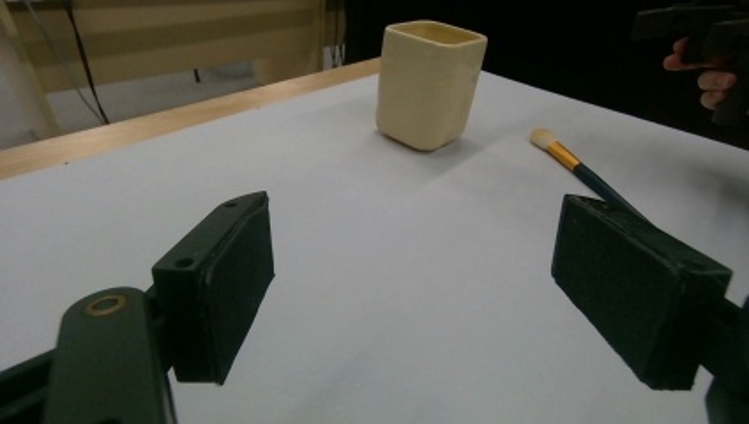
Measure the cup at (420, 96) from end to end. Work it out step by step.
Real span: about 13.4 cm
Edges: (408, 146), (439, 22)
Apparent span = sqrt((439 - 408)^2 + (146 - 22)^2) = 128 px
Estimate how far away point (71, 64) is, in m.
1.224
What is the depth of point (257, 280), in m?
0.093
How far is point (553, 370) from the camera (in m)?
0.216
